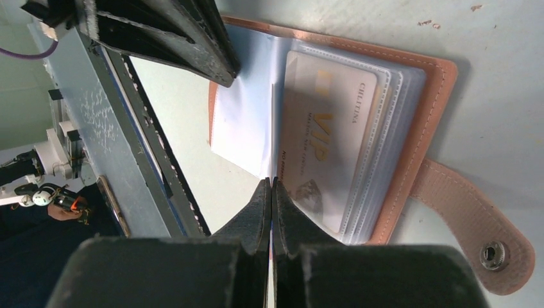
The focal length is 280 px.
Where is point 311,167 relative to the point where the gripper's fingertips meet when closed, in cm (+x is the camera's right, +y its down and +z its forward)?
(2.2, -0.9, 0.1)

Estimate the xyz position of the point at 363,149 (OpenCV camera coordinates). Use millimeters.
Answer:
(40, -2, 123)

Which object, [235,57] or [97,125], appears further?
[97,125]

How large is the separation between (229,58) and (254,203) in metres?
0.104

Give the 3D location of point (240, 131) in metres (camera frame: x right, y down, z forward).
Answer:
(-0.024, -0.016, 0.199)

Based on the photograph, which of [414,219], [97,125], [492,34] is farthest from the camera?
[97,125]

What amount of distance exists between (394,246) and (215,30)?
15.9 cm

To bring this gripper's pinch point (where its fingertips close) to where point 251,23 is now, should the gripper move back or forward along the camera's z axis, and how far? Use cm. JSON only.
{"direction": "forward", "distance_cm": 2.1}

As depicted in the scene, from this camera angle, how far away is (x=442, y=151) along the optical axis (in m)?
0.117

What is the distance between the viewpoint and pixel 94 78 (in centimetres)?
45.0

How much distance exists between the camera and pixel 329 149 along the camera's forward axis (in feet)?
0.451

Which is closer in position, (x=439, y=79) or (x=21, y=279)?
(x=439, y=79)

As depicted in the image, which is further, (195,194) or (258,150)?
(195,194)

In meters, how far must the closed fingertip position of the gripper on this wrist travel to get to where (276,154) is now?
0.025

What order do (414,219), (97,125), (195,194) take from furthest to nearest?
1. (97,125)
2. (195,194)
3. (414,219)

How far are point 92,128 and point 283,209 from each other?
631 millimetres

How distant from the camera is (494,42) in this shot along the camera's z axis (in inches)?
3.72

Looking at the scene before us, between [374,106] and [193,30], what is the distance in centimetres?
10.5

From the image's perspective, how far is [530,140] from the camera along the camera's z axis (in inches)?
3.78

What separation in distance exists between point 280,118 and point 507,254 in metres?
0.114

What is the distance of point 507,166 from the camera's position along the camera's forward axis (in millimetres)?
103

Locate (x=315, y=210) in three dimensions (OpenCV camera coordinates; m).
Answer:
(0.024, 0.032, 0.158)

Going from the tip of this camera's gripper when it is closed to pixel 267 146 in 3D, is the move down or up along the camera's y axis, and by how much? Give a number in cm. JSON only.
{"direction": "up", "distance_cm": 2.2}

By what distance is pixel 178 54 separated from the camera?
17.0 centimetres

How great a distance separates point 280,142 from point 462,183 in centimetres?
9.3

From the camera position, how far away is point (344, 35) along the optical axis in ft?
0.433

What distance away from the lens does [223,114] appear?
0.677 feet
